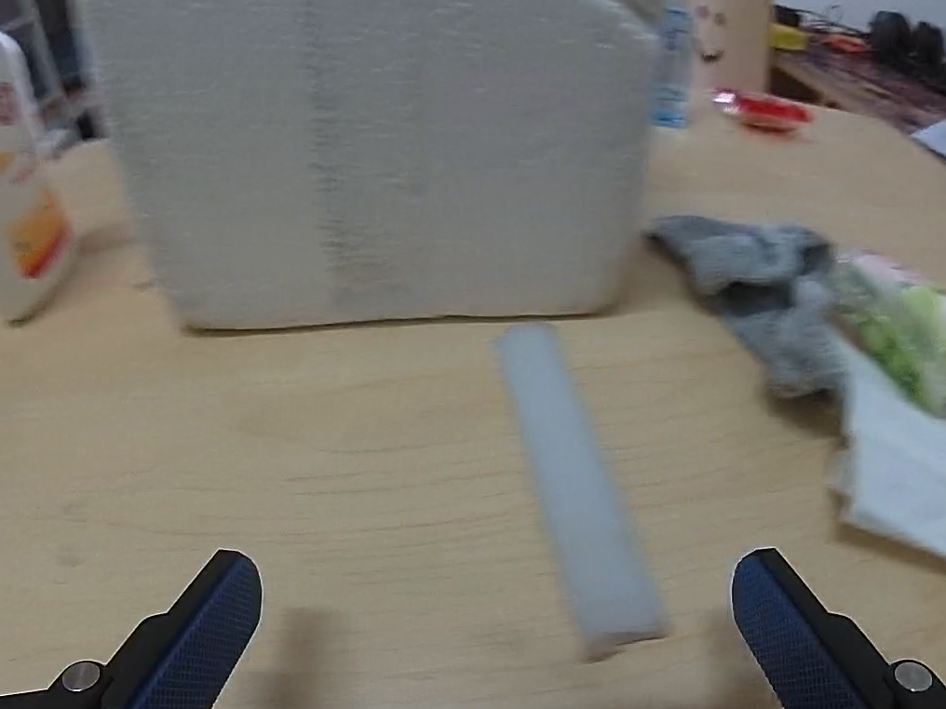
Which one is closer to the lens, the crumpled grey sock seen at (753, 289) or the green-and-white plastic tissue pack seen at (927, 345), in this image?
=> The green-and-white plastic tissue pack is nearer the lens.
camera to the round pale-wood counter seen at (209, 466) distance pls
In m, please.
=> Roughly 0.17 m.
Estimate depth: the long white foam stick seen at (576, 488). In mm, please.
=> I'd say 164 mm.
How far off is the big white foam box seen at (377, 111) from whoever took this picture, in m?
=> Around 0.15 m.
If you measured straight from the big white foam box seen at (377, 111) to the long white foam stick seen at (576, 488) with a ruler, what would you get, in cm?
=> Just about 12 cm.
